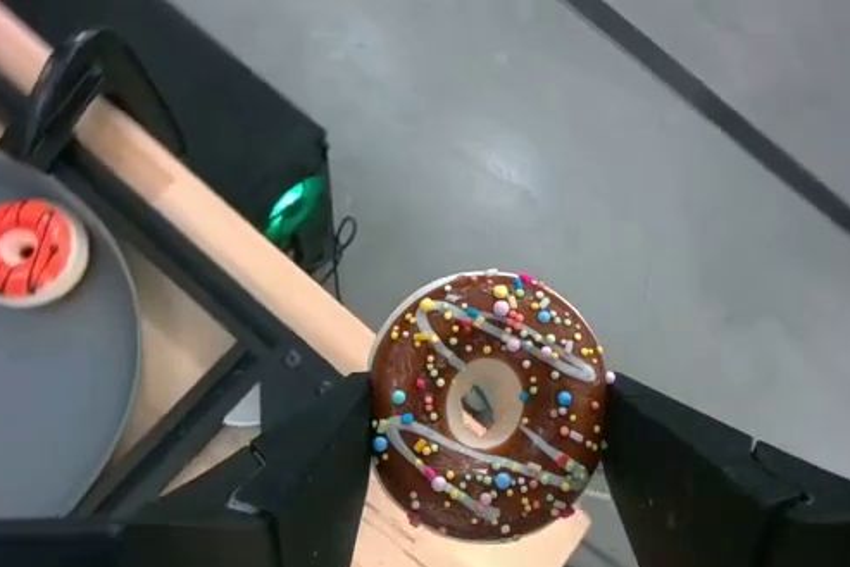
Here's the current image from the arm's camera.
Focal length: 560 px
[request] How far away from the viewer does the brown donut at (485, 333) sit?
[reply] ~9.8 centimetres
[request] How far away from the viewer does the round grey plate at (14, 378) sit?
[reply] ~25.2 centimetres
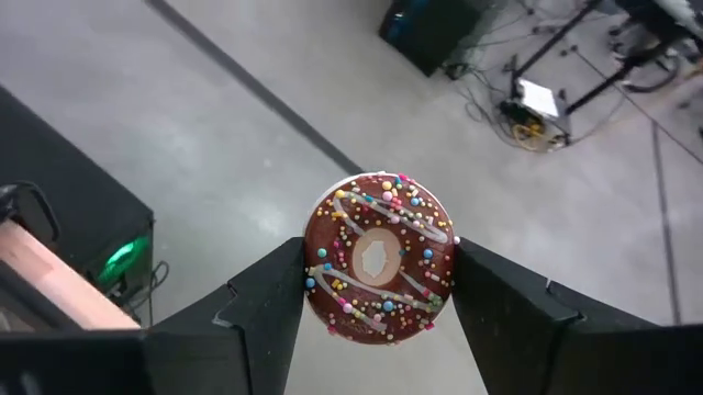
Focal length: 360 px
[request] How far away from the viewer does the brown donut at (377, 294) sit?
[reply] ~9.6 centimetres
